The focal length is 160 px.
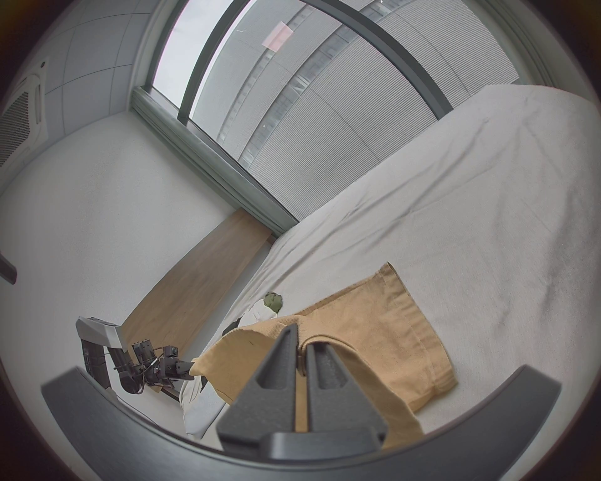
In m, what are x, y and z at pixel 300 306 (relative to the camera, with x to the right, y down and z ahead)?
(0.003, 0.186, 0.442)

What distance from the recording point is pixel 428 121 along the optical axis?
67.6cm

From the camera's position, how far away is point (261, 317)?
490mm

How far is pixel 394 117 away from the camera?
0.754m

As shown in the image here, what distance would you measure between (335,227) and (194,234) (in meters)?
1.074

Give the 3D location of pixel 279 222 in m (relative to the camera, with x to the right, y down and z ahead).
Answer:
(-0.185, -0.164, 1.430)

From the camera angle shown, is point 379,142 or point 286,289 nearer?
point 286,289

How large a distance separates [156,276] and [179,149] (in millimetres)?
1170

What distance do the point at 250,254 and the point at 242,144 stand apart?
94.5 centimetres

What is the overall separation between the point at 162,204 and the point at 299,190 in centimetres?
112.5

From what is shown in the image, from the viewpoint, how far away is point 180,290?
2.843ft

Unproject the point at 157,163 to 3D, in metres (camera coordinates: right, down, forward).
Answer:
(-1.309, -0.718, 1.102)

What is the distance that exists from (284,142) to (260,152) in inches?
9.43

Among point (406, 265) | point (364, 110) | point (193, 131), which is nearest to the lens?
point (406, 265)

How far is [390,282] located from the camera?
253 millimetres

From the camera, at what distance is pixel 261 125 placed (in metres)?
1.073

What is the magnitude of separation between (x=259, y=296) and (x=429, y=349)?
2.316 ft

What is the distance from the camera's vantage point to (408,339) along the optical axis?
0.545 ft

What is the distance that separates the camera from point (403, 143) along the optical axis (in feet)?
2.676

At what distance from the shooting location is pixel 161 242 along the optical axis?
3.045 feet

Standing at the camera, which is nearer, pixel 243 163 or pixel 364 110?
pixel 364 110

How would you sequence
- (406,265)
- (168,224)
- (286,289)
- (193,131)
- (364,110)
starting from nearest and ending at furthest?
(406,265) < (286,289) < (364,110) < (168,224) < (193,131)

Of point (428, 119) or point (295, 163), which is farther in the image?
point (295, 163)
